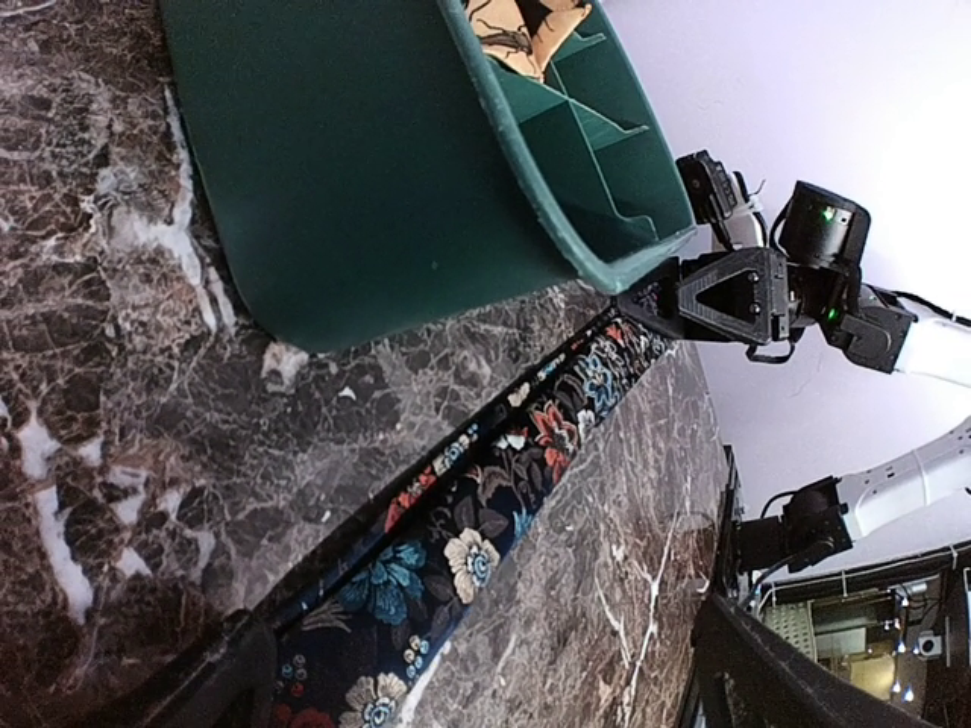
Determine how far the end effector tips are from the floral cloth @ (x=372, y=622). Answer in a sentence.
That's about 3.7 cm.
